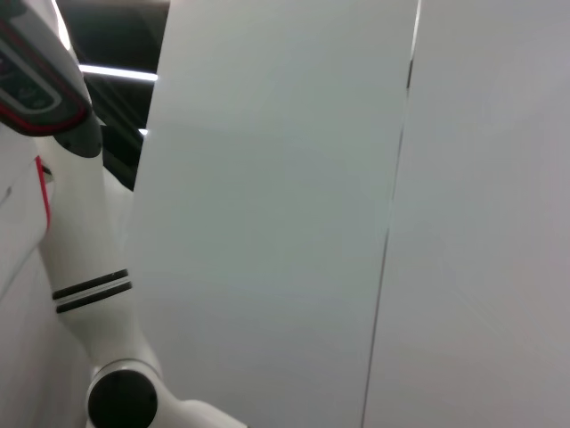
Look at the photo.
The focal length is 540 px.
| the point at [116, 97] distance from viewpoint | 4.794 m |
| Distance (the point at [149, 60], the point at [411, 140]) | 4.137 m |
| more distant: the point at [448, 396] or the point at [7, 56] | The point at [448, 396] |
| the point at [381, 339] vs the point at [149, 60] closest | The point at [381, 339] |
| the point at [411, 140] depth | 0.811 m |
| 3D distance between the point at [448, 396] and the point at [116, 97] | 4.591 m |
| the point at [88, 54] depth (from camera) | 4.446 m |
